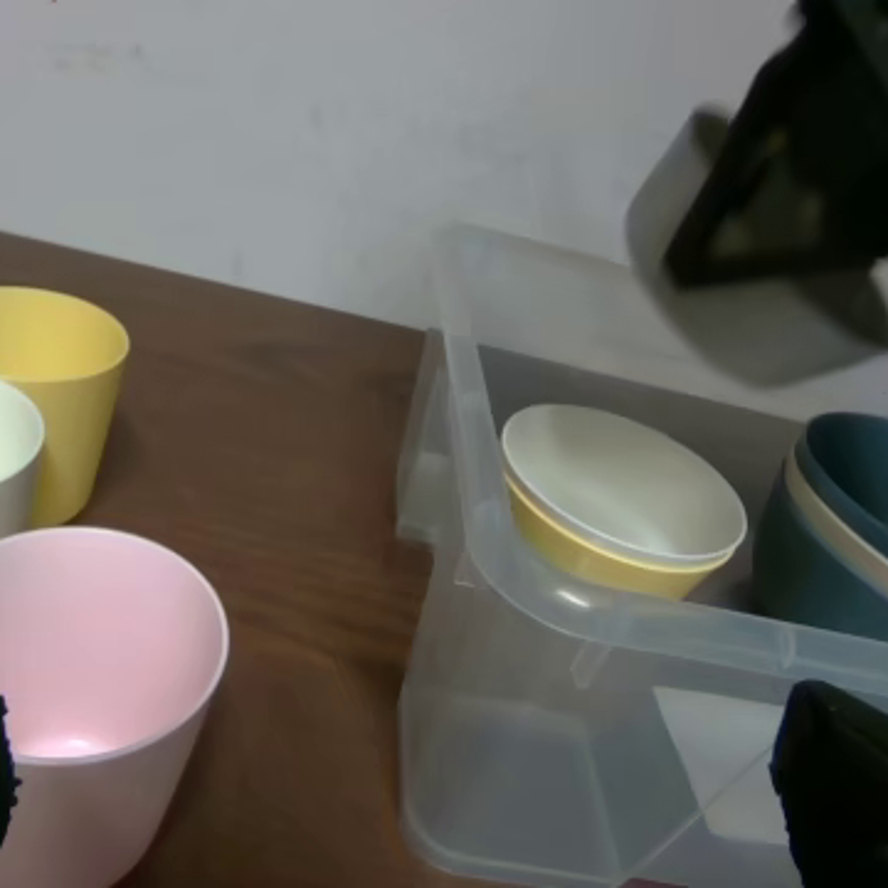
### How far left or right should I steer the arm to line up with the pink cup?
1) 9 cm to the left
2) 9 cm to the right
1)

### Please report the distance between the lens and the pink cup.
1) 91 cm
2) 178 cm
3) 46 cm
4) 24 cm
4)

